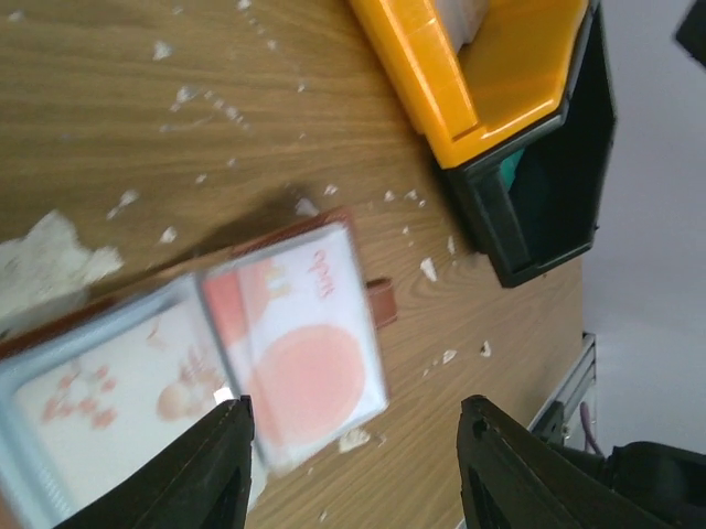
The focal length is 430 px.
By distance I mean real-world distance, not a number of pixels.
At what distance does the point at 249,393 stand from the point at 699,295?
641 mm

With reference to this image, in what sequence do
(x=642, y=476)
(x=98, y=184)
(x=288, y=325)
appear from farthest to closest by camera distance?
(x=642, y=476)
(x=288, y=325)
(x=98, y=184)

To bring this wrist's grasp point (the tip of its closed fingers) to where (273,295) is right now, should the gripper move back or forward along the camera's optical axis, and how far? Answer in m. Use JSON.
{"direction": "forward", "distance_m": 0.070}

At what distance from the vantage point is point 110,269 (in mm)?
137

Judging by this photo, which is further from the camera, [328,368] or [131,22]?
[328,368]

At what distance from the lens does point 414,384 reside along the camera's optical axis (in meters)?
0.279

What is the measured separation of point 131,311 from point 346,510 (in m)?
0.167

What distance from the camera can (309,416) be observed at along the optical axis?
18.3cm

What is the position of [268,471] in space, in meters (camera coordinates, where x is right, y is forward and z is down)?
(-0.034, 0.177, 0.083)

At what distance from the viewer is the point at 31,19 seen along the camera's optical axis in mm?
119

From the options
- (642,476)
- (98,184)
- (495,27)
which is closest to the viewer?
(98,184)

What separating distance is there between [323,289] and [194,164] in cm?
6.8

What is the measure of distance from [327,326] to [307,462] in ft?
0.245

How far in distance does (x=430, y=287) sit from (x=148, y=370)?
0.195m

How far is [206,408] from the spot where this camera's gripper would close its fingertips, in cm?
7.6

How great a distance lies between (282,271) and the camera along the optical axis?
0.167 meters

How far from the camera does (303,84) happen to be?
0.645ft

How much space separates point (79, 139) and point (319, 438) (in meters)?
0.143

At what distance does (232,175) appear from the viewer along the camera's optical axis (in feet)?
0.557

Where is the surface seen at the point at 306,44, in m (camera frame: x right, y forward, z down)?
(-0.021, 0.197, -0.103)

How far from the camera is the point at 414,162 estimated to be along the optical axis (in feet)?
0.883

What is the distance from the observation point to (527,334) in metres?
0.444

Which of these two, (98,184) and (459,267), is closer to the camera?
(98,184)

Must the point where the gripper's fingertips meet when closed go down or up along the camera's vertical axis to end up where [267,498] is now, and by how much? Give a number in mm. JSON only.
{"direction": "down", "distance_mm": 67}

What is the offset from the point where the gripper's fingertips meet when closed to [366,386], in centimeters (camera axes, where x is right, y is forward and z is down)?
(0.6, 10.1, 1.9)

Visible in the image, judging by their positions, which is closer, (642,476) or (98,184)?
(98,184)

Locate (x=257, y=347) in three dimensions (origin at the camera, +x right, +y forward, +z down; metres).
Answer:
(-0.036, 0.164, 0.030)
